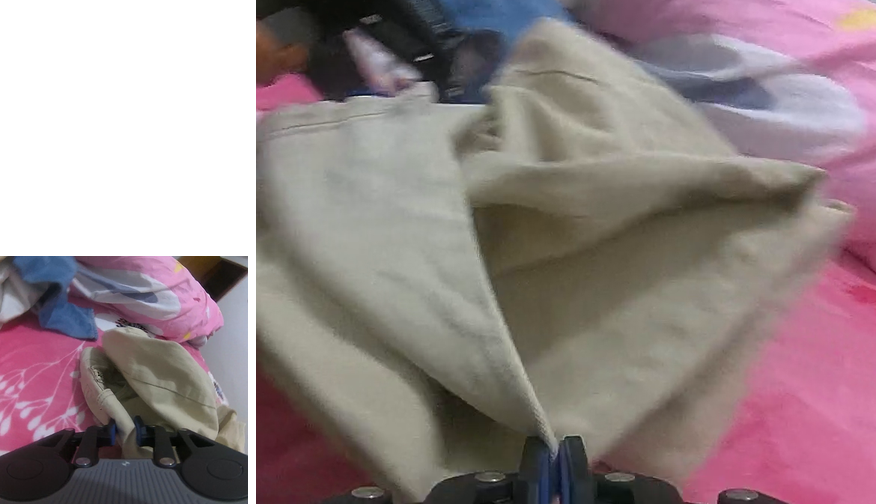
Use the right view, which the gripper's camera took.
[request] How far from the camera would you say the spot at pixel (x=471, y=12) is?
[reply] 0.587 m
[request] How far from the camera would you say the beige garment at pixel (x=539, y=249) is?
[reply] 0.183 m
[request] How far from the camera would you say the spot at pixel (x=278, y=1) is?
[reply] 0.245 m
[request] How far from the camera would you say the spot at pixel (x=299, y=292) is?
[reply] 0.144 m
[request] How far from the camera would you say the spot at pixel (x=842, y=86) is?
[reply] 0.536 m
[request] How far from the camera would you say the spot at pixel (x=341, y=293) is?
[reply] 0.142 m
